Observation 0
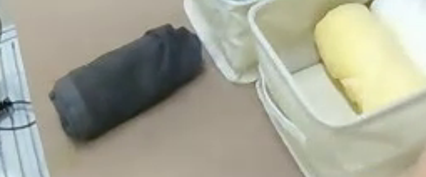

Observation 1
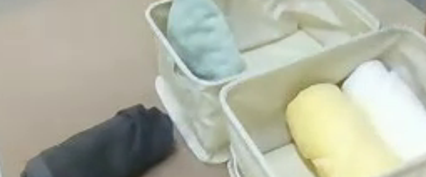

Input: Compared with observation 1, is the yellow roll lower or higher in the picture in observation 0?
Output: Higher.
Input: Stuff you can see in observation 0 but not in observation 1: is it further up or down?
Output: Down.
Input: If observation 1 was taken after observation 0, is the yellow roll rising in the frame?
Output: No.
